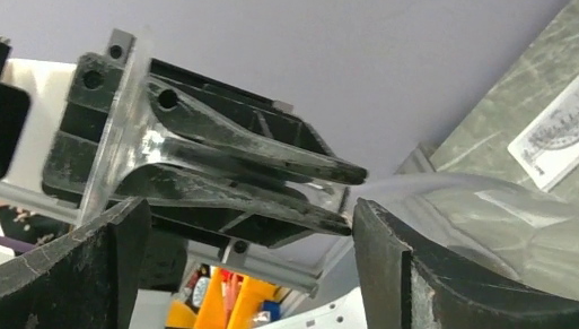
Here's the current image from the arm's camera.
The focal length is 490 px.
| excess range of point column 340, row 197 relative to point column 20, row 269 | 0.066 m. |
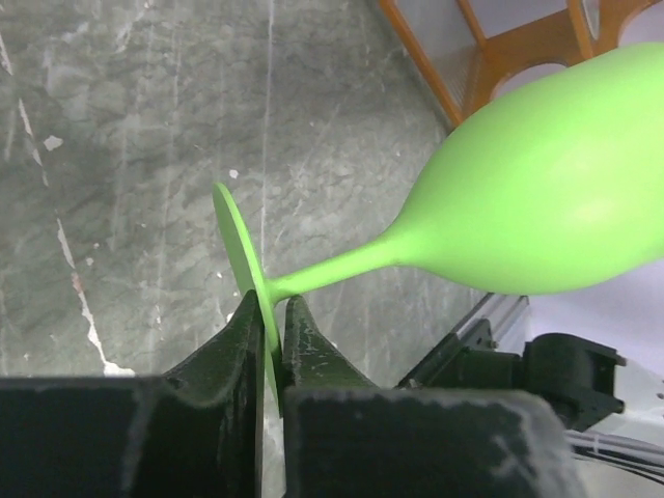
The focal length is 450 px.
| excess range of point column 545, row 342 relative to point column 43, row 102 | 0.253 m. |
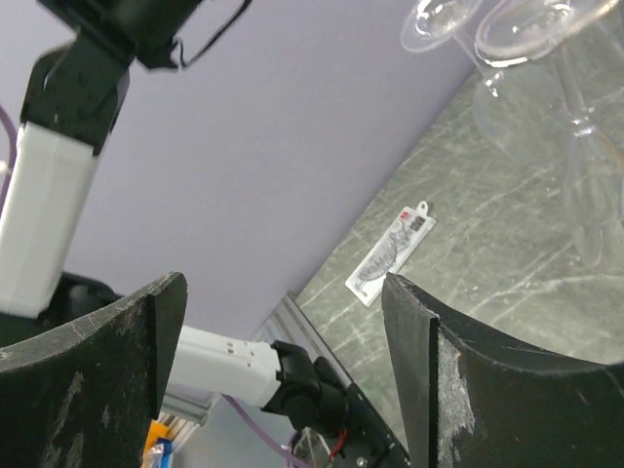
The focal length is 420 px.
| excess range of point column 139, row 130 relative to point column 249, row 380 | 0.153 m. |
